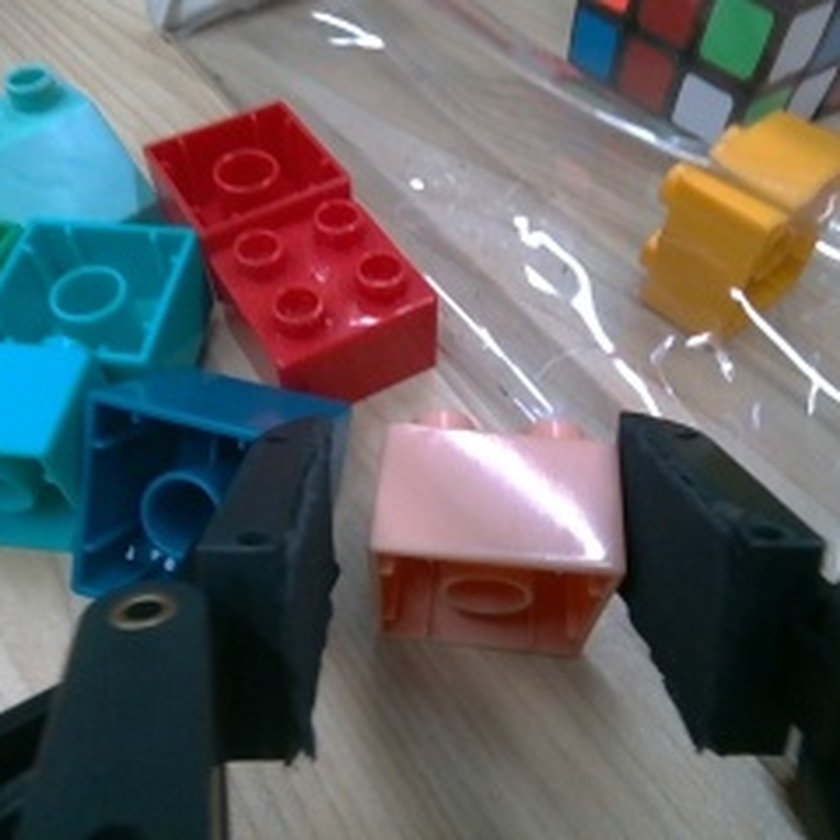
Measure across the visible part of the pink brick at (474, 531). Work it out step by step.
Real size ~ 2.7 cm
Opposite edges: (376, 519), (623, 550)
Size in pixels = sqrt((623 - 376)**2 + (550 - 519)**2) = 249 px
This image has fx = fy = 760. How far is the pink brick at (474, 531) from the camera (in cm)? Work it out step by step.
Depth = focal length * real size / size in pixels = 760 * 2.7 / 249 = 8.2 cm
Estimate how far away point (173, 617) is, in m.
0.064
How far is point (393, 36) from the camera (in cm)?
21.9
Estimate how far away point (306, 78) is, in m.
0.206
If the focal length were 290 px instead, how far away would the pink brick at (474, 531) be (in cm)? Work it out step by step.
Depth = focal length * real size / size in pixels = 290 * 2.7 / 249 = 3.1 cm
